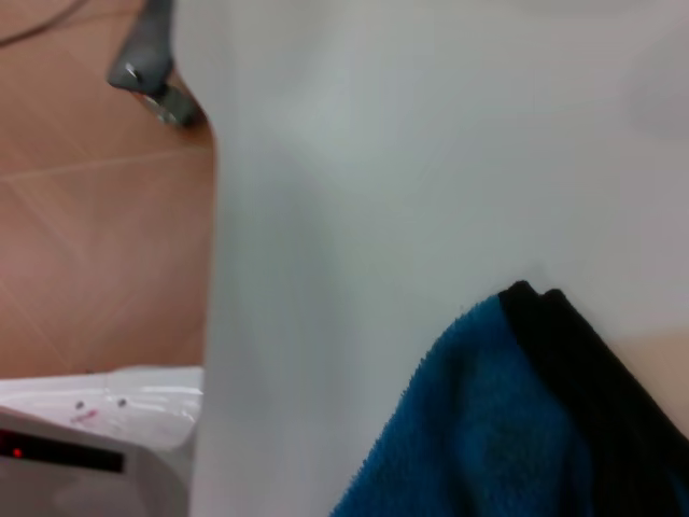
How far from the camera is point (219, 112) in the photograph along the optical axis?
285mm

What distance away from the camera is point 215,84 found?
0.291m

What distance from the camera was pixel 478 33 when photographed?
263 millimetres
